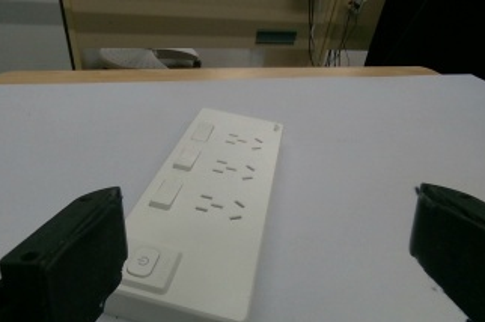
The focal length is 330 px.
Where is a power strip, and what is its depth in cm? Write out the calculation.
Pixel: (210, 206)
Endpoints: (134, 207), (262, 236)
Size in the image = √((262 - 134)² + (236 - 207)²) = 131 px
True size ≈ 8.4 cm
Depth = focal length · true size / size in the image = 330 · 8.4 / 131 = 21.2 cm
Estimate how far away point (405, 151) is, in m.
0.36
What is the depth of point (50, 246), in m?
0.06
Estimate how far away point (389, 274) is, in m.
0.23
